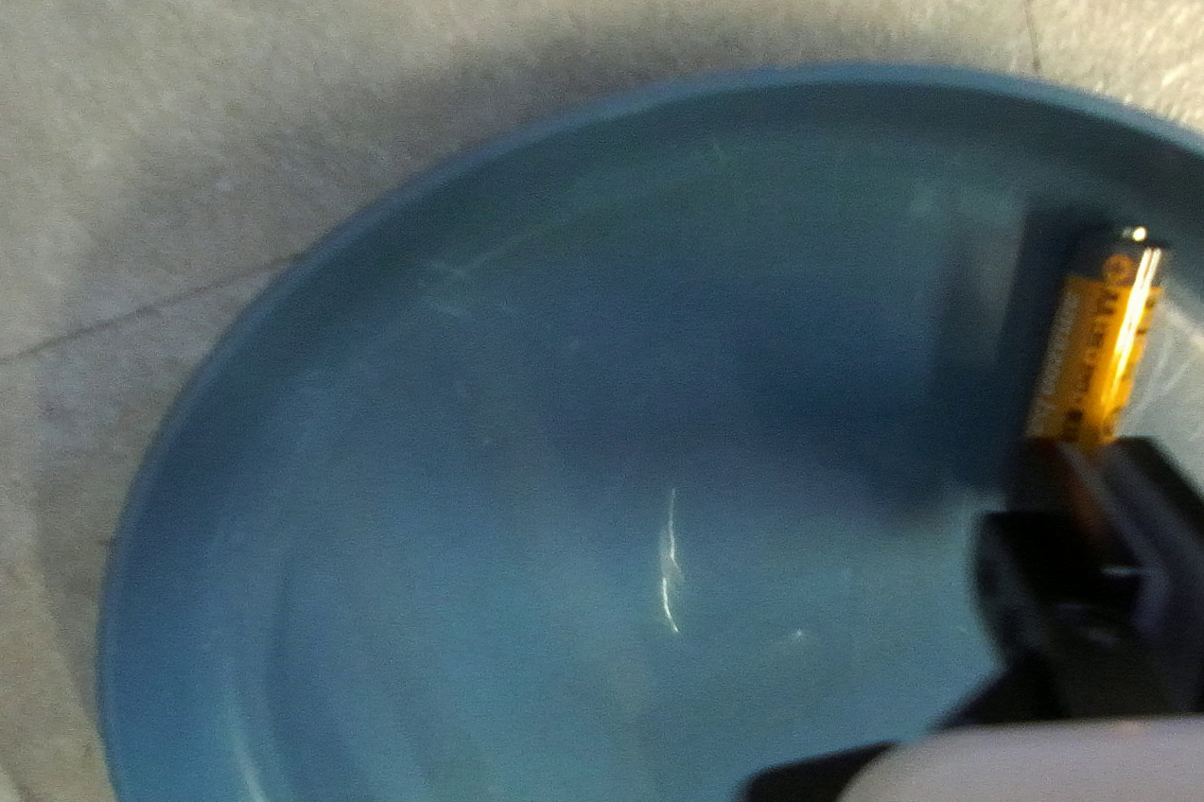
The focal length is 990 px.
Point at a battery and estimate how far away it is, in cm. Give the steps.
Position in the image: (1106, 327)
Endpoints: (1053, 323), (1143, 349)
Apparent size = sqrt((1143 - 1053)^2 + (349 - 323)^2) = 94 px
Physical size ≈ 1.4 cm
Depth = focal length * physical size / apparent size = 990 * 1.4 / 94 = 14.7 cm
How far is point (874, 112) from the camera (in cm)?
14.5
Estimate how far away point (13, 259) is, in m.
0.164
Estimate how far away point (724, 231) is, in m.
0.160
